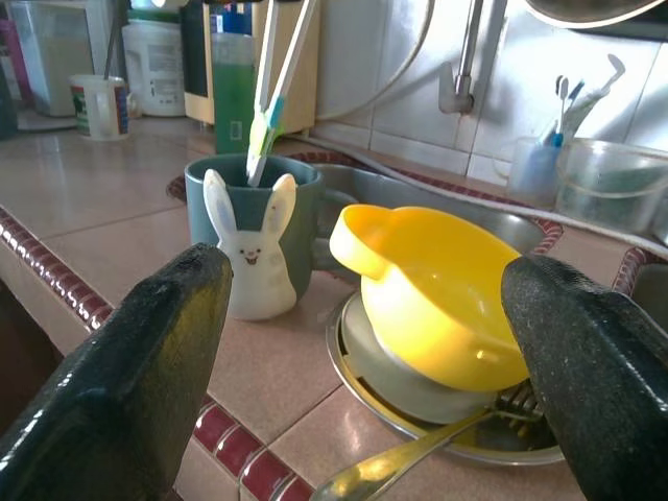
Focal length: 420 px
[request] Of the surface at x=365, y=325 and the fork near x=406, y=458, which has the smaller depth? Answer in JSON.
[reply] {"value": "fork near x=406, y=458"}
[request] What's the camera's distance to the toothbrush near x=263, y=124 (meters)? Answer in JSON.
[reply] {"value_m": 0.248}
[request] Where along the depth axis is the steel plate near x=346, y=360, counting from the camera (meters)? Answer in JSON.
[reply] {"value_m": 0.218}
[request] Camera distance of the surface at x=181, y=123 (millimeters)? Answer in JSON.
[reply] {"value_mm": 831}
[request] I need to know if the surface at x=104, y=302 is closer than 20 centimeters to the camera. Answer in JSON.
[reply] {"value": false}
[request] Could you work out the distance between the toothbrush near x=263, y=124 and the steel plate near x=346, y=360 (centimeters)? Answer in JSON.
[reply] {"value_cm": 14.3}
